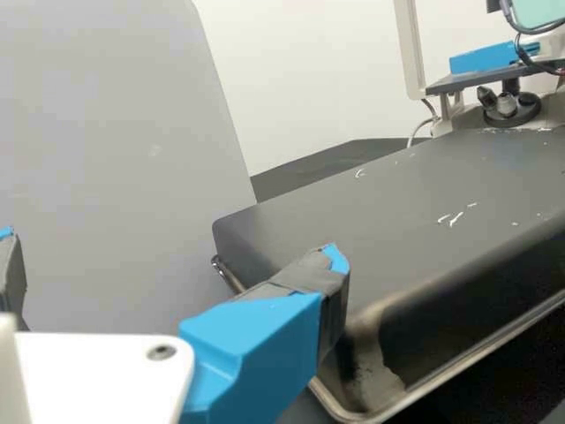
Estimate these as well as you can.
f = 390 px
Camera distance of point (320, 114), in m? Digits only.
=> 1.290
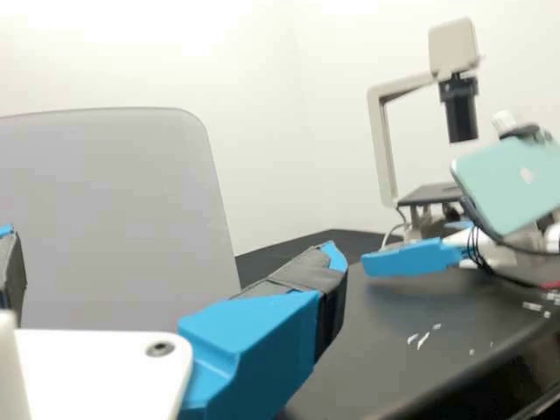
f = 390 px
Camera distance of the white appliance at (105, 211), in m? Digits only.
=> 0.427
